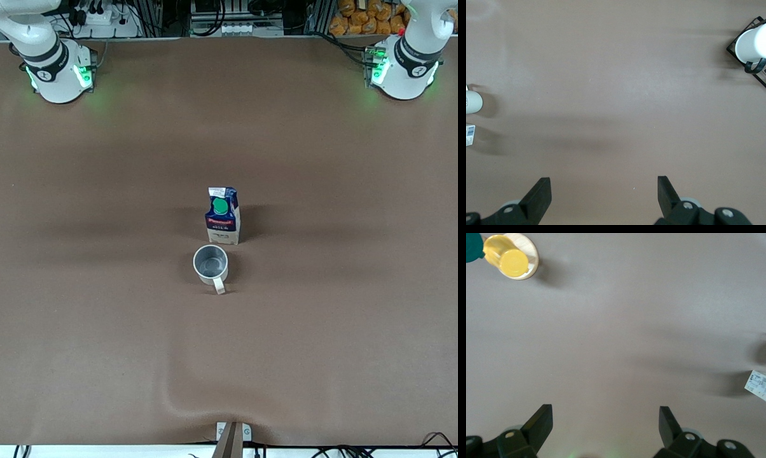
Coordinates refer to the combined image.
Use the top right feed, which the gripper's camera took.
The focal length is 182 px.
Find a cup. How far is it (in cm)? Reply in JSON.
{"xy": [473, 101], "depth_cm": 58.2}
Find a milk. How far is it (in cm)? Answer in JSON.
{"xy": [470, 134], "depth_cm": 62.2}
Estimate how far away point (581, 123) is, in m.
0.61
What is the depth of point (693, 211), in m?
0.10
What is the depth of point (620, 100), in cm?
60.0
